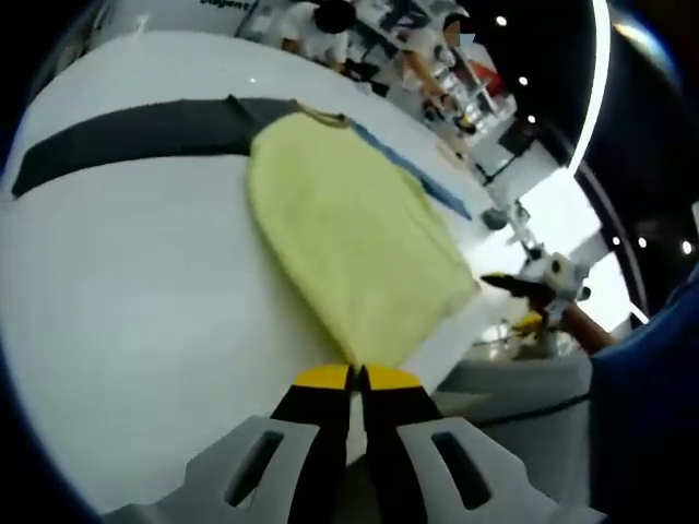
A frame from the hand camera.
### Estimate depth: pixel (x=240, y=201). Report lengths in centimetres. Return JSON.
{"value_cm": 17.8}

### Determine the additional camera distance of pixel (x=331, y=231) over pixel (x=367, y=341). Report lengths in centimetres. Return JSON.
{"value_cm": 4.5}

### Depth-wise, pixel (x=321, y=78) or pixel (x=379, y=388): which comes first? Return JSON.
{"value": "pixel (x=379, y=388)"}

### how far away is pixel (x=501, y=361) from the camera in this shot
Report lengths in centimetres. Return JSON.
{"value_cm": 22.9}

### I'd like the distance from the camera to pixel (x=318, y=272). Report lengths in centimetres. Return JSON.
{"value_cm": 18.9}

